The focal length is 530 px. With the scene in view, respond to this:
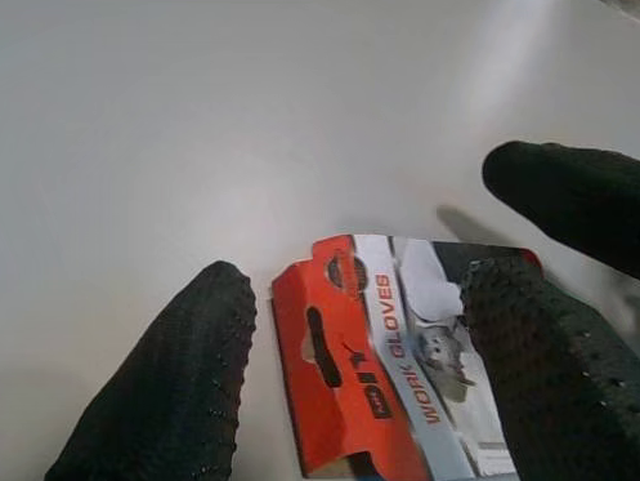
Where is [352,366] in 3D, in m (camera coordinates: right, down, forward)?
(0.008, 0.033, 0.136)

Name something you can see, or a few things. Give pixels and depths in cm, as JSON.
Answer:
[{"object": "card", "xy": [397, 355], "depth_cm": 14.4}]

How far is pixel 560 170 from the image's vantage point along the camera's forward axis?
0.17 m

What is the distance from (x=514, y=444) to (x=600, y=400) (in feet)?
0.07

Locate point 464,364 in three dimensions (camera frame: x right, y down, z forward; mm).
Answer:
(42, 36, 150)

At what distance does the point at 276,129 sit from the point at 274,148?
0.044 ft

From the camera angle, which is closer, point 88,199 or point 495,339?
point 495,339

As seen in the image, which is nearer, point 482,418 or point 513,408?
point 513,408

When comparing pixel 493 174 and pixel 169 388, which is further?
pixel 493 174

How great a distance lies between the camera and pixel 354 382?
133 millimetres

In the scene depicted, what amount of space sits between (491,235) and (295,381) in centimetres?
11.9

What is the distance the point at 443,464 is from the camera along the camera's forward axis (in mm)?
126

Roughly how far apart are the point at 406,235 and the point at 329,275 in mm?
59

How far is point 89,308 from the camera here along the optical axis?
139mm

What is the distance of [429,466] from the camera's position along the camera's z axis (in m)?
0.12

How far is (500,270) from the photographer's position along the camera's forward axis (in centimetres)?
9.2

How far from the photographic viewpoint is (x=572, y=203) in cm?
17.1

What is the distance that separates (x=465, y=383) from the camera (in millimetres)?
146
